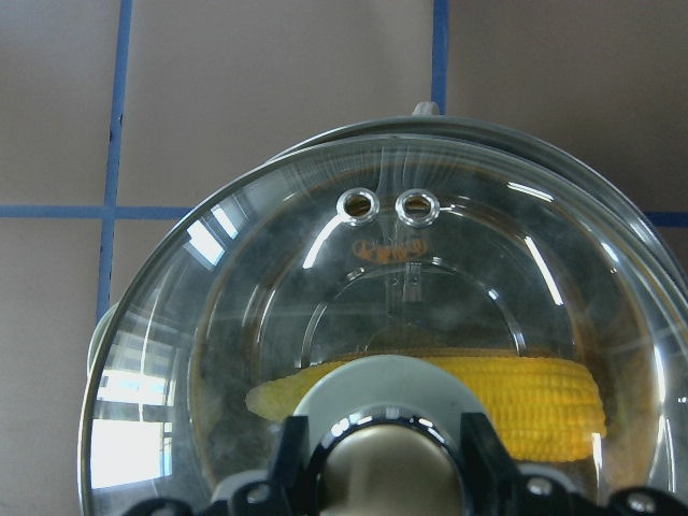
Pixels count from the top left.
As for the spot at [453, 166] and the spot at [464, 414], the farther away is the spot at [453, 166].
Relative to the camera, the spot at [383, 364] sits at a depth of 16.3 centimeters.
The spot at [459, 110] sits 34.9 centimeters from the camera.
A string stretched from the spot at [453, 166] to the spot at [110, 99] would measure 30.0 centimeters.
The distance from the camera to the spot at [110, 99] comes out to 38.4 centimeters.
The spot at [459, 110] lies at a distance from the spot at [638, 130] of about 11.9 centimeters.
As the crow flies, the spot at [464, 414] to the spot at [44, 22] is 44.4 centimeters.
